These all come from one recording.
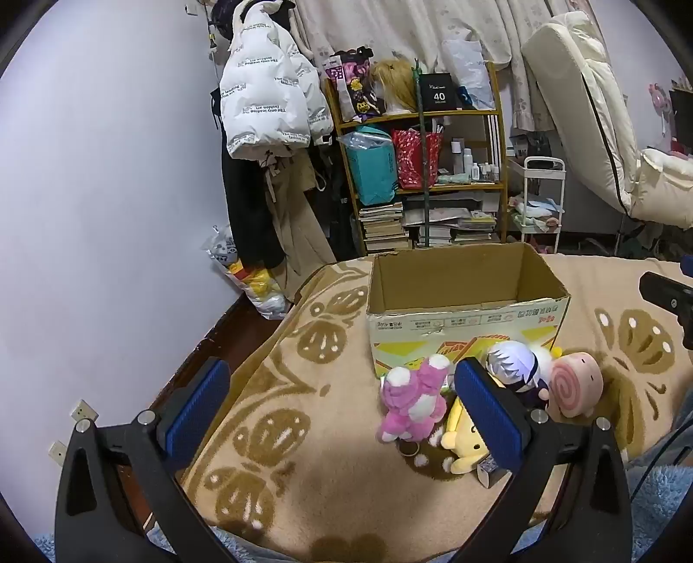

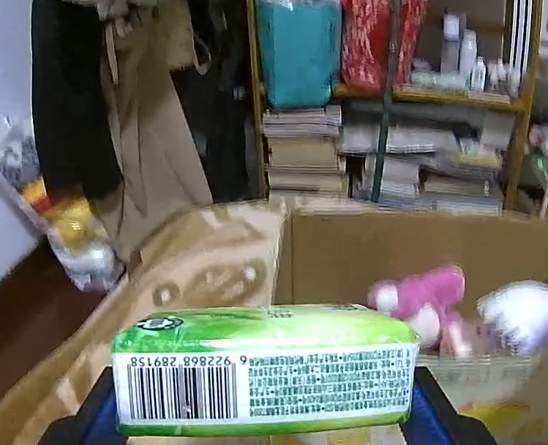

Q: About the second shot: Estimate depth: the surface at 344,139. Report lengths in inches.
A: Roughly 43.9 inches
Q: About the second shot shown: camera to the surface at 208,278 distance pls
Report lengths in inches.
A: Roughly 18.7 inches
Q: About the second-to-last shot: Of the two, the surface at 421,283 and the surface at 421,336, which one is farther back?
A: The surface at 421,283
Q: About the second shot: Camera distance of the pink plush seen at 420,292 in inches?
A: Roughly 12.9 inches
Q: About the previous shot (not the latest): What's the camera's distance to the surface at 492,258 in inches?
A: Roughly 14.2 inches
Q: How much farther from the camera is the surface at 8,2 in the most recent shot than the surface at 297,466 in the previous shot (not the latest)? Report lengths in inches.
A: 25.4 inches
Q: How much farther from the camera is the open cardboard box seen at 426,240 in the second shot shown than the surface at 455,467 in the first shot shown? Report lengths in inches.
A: 5.2 inches
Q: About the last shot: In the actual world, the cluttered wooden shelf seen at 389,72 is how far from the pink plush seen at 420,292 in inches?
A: Roughly 28.5 inches
